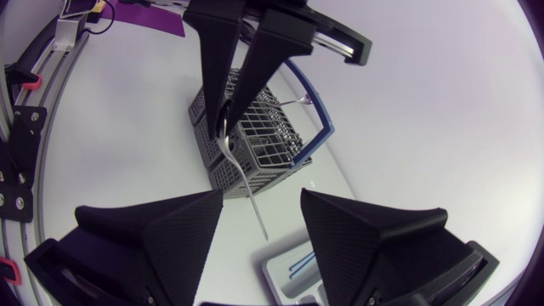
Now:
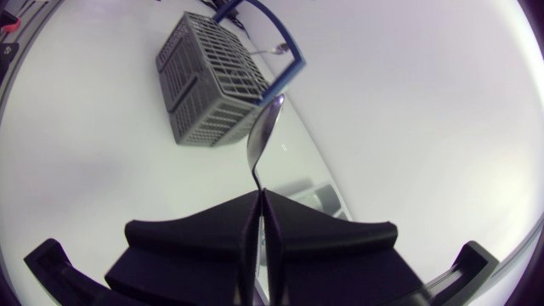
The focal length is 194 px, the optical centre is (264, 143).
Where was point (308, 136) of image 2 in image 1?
[335, 167]
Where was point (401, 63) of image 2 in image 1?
[425, 89]
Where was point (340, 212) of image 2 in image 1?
hidden
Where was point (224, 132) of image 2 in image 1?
[260, 187]
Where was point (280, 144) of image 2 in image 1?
[309, 181]
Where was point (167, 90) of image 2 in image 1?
[203, 147]
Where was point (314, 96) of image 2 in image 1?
[342, 126]
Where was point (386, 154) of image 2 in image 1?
[410, 183]
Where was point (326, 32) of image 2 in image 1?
hidden
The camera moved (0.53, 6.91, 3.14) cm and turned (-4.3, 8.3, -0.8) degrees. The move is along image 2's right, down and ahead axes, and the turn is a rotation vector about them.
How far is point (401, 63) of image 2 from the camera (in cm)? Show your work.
Same point in image 1: (425, 89)
Lens distortion: too large to triangulate
Estimated depth: about 54.5 cm
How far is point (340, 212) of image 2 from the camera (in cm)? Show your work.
Same point in image 1: hidden, so can't triangulate
Estimated depth: about 45.1 cm
